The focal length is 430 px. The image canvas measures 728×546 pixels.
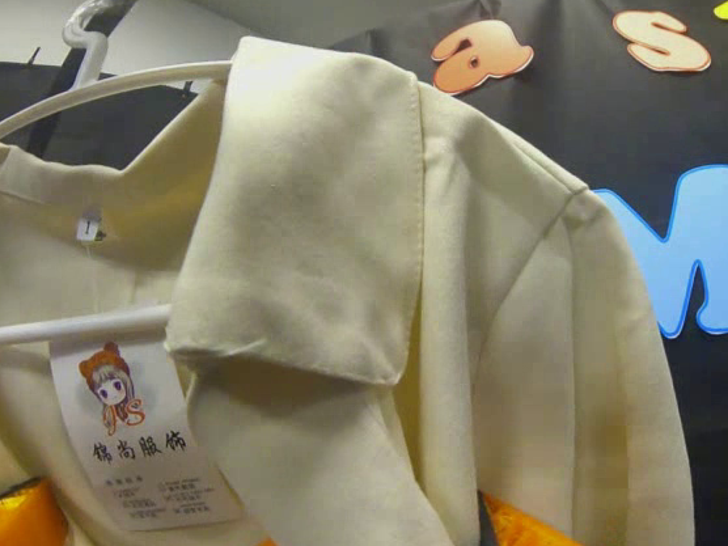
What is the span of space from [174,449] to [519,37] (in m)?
0.978

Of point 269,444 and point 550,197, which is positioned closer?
point 269,444

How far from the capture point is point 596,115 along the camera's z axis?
1.995 ft

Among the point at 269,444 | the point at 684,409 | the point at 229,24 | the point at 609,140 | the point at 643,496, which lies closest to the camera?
the point at 269,444

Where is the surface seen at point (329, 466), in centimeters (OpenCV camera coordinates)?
(-0.8, 4.3, 7.5)

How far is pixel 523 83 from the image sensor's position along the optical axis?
70.2 cm

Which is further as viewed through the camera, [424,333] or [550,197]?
[550,197]

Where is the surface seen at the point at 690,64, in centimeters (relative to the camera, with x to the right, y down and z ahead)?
(58.6, -48.7, 52.0)

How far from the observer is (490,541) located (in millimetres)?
87

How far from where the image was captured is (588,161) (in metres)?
0.600

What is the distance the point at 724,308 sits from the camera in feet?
1.427

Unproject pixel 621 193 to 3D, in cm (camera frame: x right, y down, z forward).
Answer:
(39.6, -15.6, 56.0)

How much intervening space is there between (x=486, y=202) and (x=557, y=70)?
0.772 m

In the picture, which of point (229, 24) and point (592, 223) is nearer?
point (592, 223)

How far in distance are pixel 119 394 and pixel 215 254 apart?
7.3cm

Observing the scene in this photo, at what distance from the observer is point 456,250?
0.343 ft

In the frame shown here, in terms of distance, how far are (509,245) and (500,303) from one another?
0.020m

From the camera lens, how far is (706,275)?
1.511 feet

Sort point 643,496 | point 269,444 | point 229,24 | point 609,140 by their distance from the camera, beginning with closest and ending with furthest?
point 269,444
point 643,496
point 609,140
point 229,24

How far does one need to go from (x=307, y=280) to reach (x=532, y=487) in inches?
4.35

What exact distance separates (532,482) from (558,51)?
2.896 feet

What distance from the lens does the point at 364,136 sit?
0.350 feet

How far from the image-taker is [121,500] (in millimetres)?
105
